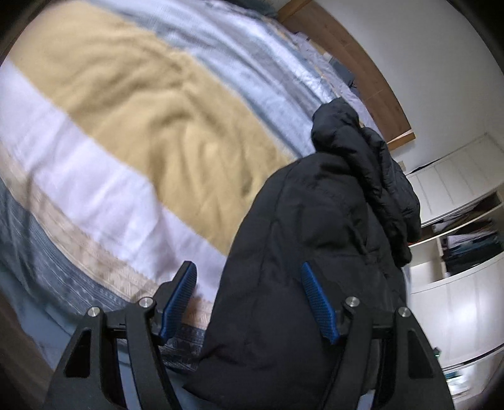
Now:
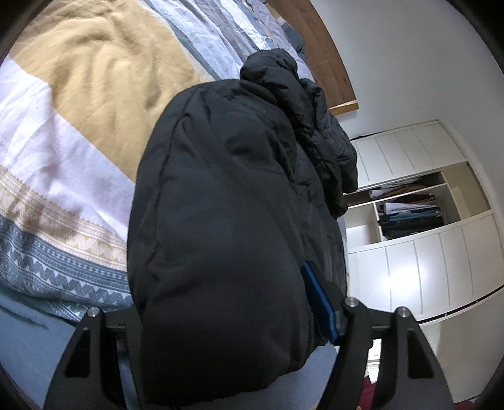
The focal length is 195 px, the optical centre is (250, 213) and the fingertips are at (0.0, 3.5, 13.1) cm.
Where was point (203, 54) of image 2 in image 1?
[278, 124]
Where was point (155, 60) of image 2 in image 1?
[241, 142]
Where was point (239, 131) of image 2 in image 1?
[322, 227]
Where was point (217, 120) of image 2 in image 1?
[303, 219]
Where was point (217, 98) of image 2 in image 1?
[303, 190]
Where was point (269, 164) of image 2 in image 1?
[345, 249]
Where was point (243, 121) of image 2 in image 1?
[325, 216]
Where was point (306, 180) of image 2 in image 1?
[376, 246]
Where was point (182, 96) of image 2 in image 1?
[272, 186]
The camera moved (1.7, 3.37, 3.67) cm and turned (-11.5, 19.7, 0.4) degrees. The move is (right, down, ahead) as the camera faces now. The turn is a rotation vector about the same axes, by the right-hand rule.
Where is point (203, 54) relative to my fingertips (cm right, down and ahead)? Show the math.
Match in image 1: (278, 124)
Lens distortion: too large to triangulate
Depth ≈ 19.0 cm
Right of the camera ≈ -6.3 cm
Down from the camera ≈ -21.4 cm
From the fingertips = (right, down, depth) - fingertips = (-6.3, -21.4, 19.0) - (0.0, 3.5, 13.1) = (-6.3, -24.9, 5.9) cm
Would closing now pinch that exact spot? no
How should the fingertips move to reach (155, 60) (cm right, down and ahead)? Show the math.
Match in image 1: (241, 142)
Lens distortion: too large to triangulate
Depth ≈ 12.5 cm
Right of the camera ≈ -9.0 cm
Down from the camera ≈ -14.5 cm
From the fingertips = (right, down, depth) - fingertips = (-9.0, -14.5, 12.5) - (0.0, 3.5, 13.1) = (-9.0, -18.0, -0.6) cm
Would closing now pinch that exact spot? no
